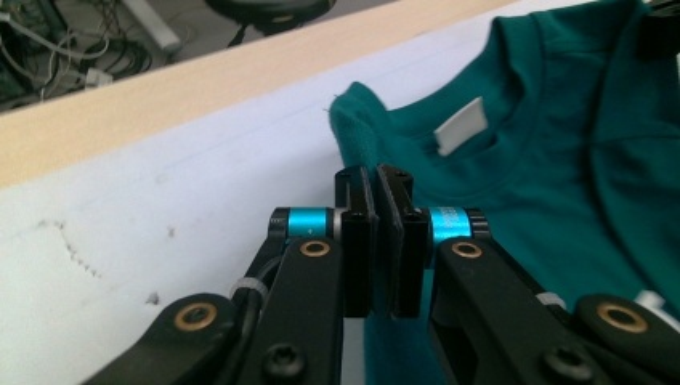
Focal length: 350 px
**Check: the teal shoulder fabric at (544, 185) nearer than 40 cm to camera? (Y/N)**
Y.

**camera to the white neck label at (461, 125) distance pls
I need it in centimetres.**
19.5

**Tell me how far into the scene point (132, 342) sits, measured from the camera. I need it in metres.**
0.143

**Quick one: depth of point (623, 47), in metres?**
0.195

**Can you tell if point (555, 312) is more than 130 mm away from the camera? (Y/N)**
N.

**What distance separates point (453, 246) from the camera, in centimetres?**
7.5

